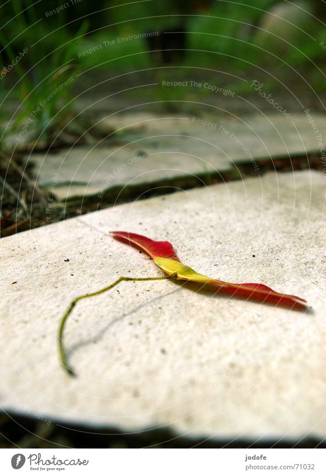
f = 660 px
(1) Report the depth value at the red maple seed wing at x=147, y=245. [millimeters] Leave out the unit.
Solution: 230
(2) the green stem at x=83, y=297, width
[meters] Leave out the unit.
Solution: 0.001
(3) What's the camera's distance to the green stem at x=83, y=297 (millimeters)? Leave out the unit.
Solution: 199
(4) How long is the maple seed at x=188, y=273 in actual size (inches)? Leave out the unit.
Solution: 2.6
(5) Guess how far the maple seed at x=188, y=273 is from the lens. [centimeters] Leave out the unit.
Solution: 20.7
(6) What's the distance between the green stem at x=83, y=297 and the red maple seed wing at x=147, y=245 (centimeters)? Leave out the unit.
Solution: 3.9
